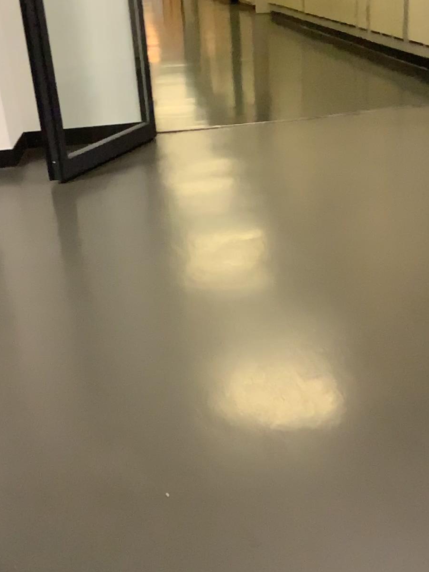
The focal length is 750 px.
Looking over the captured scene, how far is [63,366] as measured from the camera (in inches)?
76.0

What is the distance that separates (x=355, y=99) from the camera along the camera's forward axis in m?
4.87

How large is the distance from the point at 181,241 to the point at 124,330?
2.30 feet

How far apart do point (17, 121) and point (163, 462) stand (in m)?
2.91

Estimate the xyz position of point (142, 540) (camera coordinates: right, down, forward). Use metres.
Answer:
(-0.13, 0.45, 1.32)

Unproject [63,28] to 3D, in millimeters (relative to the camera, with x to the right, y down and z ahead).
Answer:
(-818, -1399, 4091)

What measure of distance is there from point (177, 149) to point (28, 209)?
3.50ft

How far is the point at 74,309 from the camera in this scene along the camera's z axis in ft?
7.39

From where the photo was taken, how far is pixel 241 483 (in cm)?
145

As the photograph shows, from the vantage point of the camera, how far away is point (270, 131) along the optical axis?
4252 millimetres

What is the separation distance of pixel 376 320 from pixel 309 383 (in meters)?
0.39

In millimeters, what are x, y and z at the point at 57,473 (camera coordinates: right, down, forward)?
(-320, 380, 1521)

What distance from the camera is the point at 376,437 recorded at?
5.11 ft

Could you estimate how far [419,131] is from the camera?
13.2 ft

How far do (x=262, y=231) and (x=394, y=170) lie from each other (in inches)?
36.8

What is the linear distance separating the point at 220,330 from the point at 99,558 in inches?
34.4

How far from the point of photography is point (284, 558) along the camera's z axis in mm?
1260

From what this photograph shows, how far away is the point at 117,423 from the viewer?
1677 millimetres
